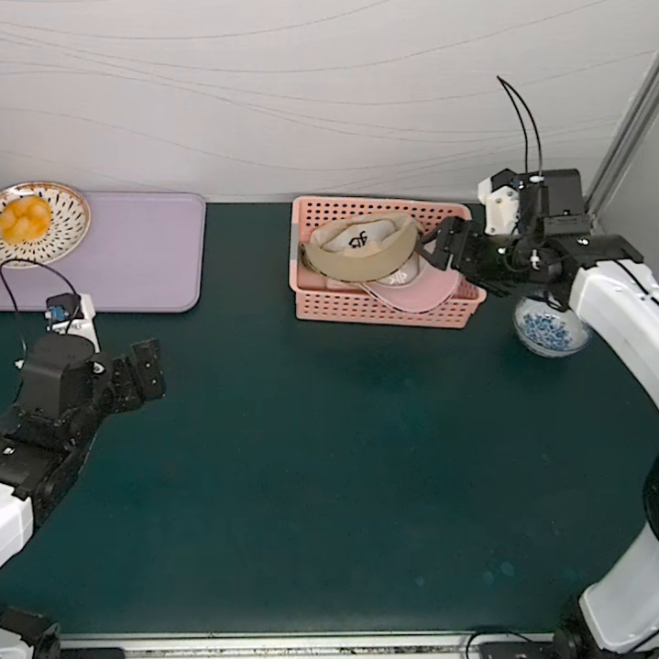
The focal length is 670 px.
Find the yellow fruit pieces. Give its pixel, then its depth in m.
(27, 218), 1.160 m
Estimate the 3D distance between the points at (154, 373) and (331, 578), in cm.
34.1
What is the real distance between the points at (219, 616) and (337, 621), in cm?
14.1
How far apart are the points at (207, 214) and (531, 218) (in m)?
0.629
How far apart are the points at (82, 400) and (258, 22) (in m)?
0.621
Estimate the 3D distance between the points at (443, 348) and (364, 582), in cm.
37.8
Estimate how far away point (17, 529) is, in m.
0.553
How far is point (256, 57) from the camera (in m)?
1.033
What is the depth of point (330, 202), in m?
1.149
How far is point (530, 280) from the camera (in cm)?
69.8
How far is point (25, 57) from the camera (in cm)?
102.2
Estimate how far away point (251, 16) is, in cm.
97.0
